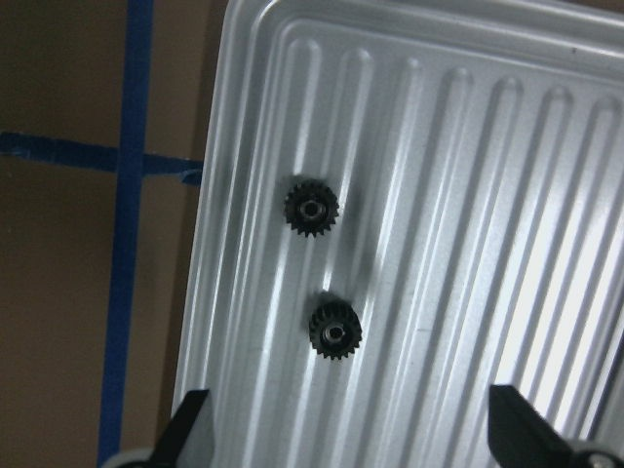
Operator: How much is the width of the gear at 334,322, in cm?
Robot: Looks like 2 cm.
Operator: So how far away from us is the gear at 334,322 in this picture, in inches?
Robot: It's 7 in away.
